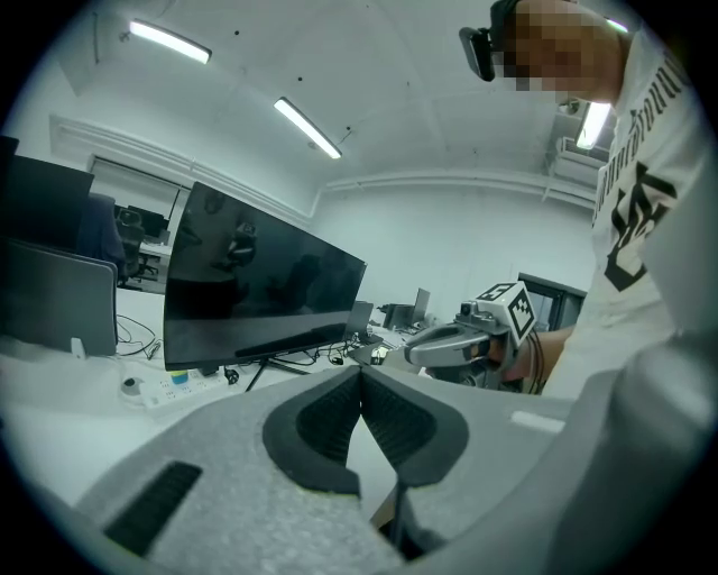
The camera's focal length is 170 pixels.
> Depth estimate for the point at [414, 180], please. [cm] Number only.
234
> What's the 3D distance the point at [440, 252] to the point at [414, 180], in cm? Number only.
121
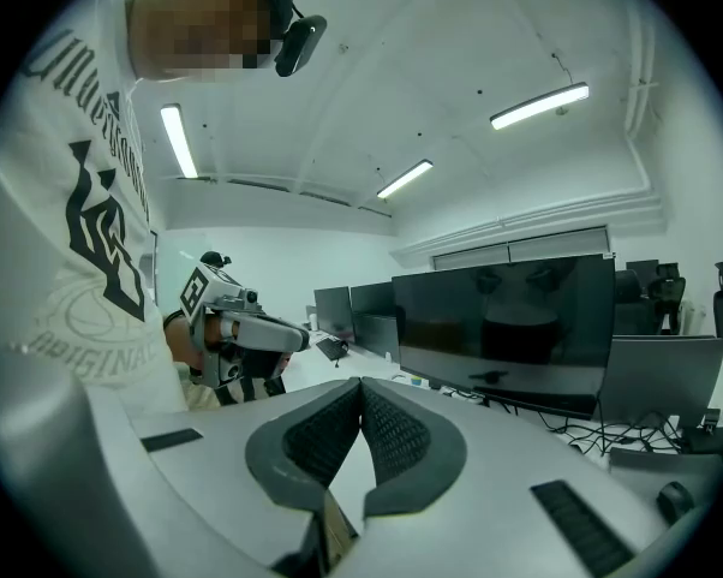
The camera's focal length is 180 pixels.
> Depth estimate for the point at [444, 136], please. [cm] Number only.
221
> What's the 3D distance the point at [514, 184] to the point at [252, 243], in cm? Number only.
478
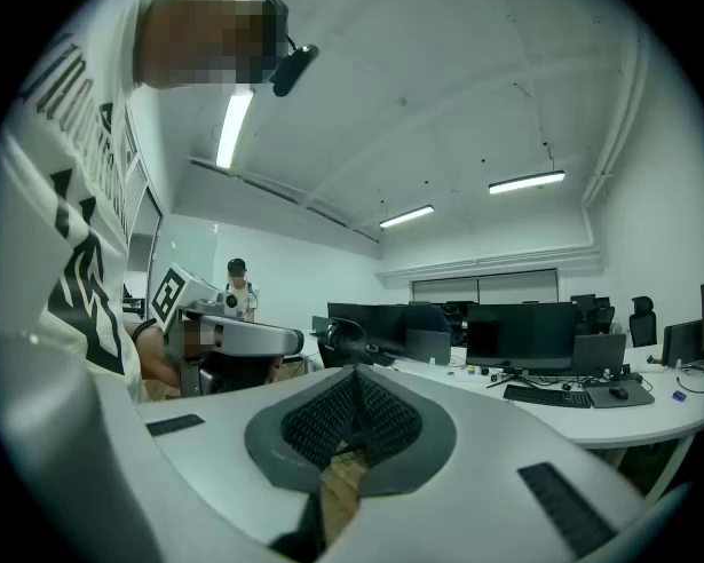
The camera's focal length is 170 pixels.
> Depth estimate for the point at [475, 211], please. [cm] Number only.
335
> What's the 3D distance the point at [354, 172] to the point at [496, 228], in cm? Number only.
319
